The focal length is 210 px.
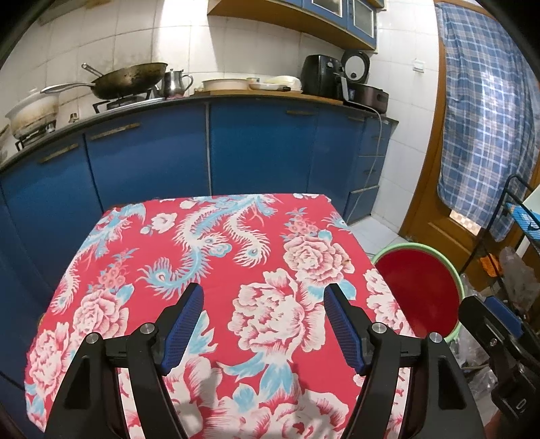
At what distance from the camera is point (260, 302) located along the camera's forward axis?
0.26 m

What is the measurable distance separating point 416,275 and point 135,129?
83.5 cm

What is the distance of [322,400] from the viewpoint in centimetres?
15.5

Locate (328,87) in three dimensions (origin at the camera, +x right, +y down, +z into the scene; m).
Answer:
(0.346, -0.779, 0.899)

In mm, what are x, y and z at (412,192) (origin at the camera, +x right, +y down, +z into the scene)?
(1023, -269, 1168)

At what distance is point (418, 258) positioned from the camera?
385mm

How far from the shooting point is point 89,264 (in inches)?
11.12

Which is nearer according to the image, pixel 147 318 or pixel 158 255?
pixel 147 318

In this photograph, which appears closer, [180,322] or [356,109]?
[180,322]

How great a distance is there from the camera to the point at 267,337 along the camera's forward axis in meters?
0.22

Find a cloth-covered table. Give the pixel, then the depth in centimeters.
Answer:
(216, 257), 32.3 centimeters

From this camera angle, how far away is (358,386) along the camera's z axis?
0.535 ft

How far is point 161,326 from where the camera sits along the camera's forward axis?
0.07 meters

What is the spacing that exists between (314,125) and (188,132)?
51.9 centimetres

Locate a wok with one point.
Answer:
(130,79)

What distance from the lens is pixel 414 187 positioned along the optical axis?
1144 mm

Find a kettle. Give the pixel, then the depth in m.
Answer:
(176, 83), 0.712 m

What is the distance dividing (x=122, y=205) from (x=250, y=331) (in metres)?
0.46

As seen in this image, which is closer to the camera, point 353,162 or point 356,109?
point 356,109

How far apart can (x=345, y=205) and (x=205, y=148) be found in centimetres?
94.9
